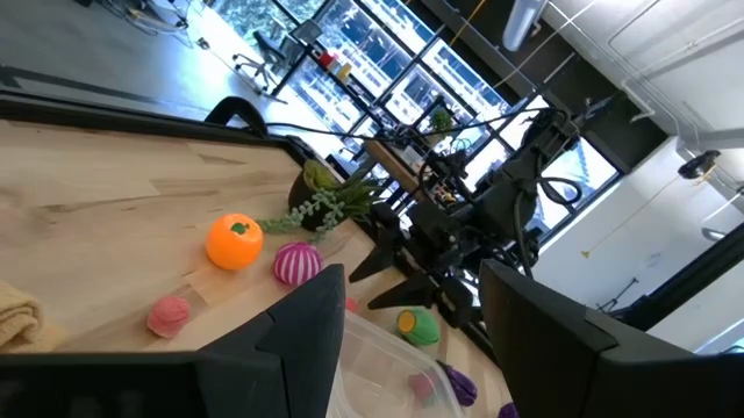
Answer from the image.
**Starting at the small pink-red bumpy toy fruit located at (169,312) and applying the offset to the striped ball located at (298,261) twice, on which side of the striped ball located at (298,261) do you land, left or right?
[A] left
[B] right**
B

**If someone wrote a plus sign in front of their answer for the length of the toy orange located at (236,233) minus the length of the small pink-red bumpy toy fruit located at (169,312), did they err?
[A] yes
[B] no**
B

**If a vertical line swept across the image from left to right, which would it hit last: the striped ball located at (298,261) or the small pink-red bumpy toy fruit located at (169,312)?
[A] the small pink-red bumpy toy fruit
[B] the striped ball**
B

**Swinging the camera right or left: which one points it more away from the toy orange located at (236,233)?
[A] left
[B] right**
B

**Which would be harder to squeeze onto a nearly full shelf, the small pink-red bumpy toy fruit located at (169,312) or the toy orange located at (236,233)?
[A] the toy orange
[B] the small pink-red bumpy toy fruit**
A

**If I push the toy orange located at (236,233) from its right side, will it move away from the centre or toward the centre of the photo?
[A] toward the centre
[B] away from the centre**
B

